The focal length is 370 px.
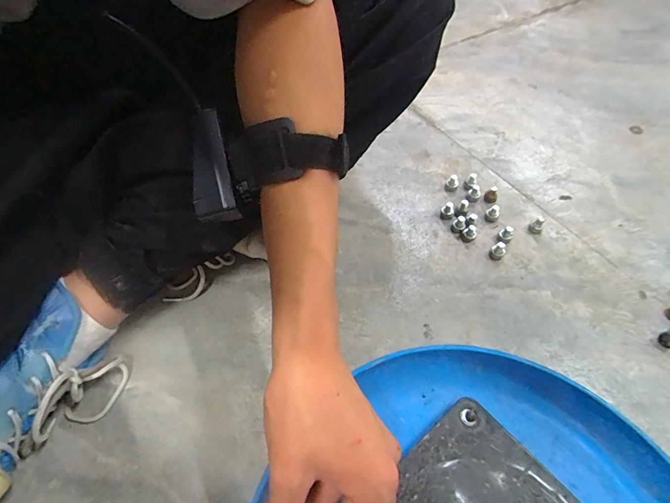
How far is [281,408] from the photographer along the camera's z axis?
0.196m

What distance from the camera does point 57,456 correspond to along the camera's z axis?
0.279 metres

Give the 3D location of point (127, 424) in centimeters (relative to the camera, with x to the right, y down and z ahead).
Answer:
(-16.3, 13.6, 29.1)

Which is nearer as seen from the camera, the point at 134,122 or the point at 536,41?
the point at 134,122

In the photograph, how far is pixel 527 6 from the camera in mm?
756

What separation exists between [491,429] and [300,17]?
30.3cm

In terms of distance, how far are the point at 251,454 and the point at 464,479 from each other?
152 millimetres

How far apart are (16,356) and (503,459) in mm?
341

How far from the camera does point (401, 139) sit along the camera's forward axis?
1.626 feet

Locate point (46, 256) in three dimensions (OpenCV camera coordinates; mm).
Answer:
(-211, 3, 271)

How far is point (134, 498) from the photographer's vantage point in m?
0.262

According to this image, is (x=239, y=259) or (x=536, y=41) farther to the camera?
(x=536, y=41)

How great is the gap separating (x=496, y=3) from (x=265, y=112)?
2.547 ft

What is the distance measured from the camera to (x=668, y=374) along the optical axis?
313 mm

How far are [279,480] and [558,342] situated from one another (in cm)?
26.6

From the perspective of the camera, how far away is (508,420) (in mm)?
287

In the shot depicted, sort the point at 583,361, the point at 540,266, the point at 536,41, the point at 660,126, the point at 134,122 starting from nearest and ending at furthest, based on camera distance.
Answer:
the point at 134,122 → the point at 583,361 → the point at 540,266 → the point at 660,126 → the point at 536,41

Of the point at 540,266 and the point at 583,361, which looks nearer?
the point at 583,361

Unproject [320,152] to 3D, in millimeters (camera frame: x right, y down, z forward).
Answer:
(-9, -60, 224)

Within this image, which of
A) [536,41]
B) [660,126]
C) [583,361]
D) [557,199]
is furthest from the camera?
[536,41]

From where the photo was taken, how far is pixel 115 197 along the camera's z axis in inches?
10.99

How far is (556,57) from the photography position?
0.619 metres
